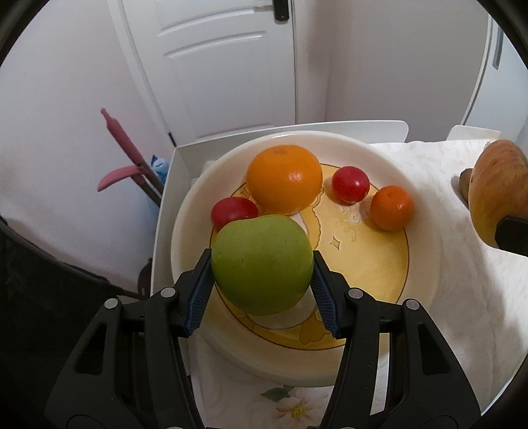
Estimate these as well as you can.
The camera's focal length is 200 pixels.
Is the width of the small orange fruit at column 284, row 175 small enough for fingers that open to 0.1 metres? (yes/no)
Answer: Yes.
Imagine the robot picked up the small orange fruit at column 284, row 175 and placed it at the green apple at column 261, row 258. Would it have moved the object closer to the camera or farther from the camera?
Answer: Closer.
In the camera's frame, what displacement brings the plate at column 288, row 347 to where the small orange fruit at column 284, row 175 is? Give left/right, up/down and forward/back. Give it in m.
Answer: Left by 0.00 metres, up by 0.11 metres and forward by 0.03 metres.
